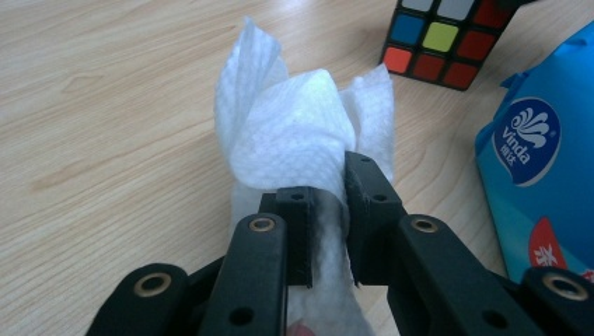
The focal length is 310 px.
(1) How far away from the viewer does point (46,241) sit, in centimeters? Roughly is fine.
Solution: Depth: 11 cm.
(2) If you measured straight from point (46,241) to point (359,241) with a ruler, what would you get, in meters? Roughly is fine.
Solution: The distance is about 0.11 m.
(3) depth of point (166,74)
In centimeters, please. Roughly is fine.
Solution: 18 cm from the camera.
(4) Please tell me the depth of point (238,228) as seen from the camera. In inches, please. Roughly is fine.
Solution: Close to 3 in.
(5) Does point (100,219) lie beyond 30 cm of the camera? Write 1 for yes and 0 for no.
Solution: 0
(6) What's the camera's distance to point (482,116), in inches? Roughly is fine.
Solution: Close to 7 in.
